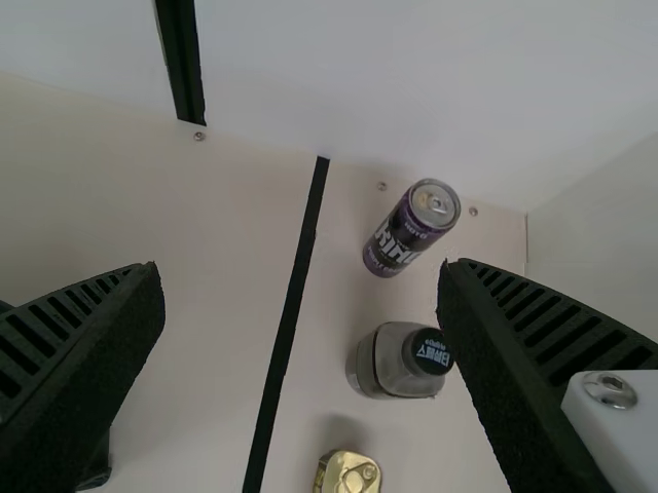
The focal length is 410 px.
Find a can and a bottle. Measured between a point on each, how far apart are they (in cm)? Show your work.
Can: at (428, 210), depth: about 38.6 cm
Bottle: at (403, 359), depth: about 32.6 cm
Difference in the image plane: about 13.1 cm
Depth difference = 38.6 - 32.6 = 6.0 cm
Straight-line distance = sqrt(difference in the image plane^2 + depth difference^2) = sqrt(13.1^2 + 6.0^2) = 14.4 cm
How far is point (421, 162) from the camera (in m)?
0.54
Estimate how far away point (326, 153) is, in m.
0.56
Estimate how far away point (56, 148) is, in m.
0.49
